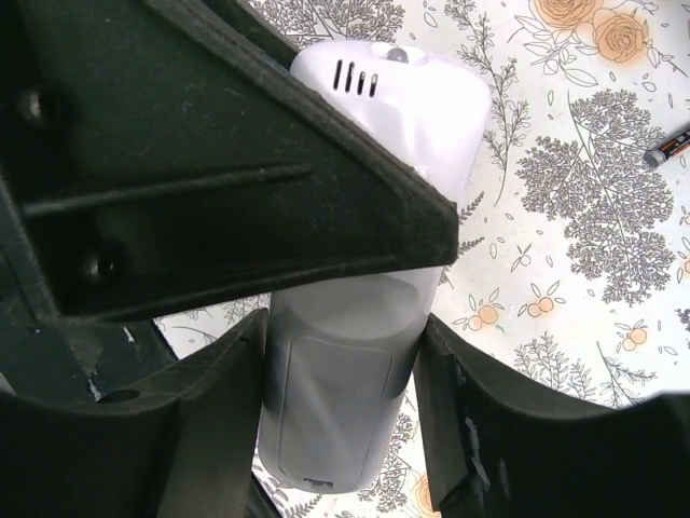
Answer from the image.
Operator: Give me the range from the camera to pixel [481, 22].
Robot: Around 0.254 metres.
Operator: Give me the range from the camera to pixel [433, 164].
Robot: Around 0.088 metres.
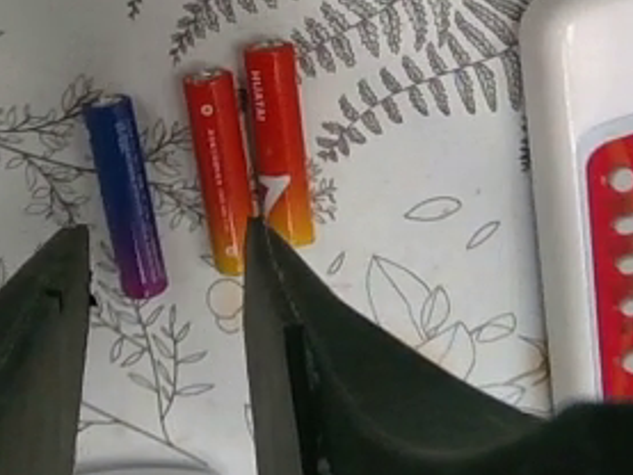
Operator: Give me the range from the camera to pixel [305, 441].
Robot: Around 0.081 metres.
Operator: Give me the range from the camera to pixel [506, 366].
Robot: Around 0.224 metres.
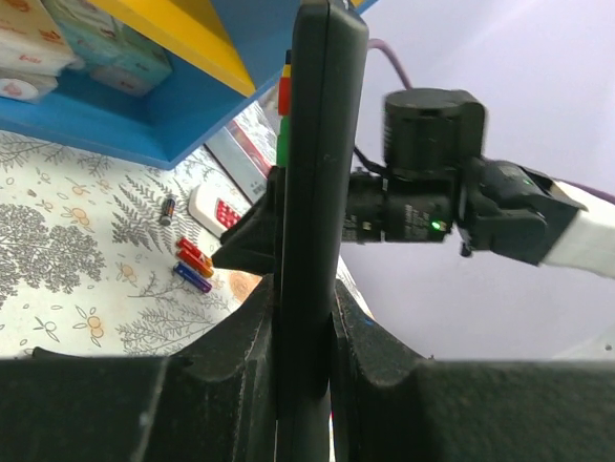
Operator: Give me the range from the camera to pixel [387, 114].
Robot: Around 0.292 metres.
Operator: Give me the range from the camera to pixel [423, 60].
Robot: Around 0.801 metres.
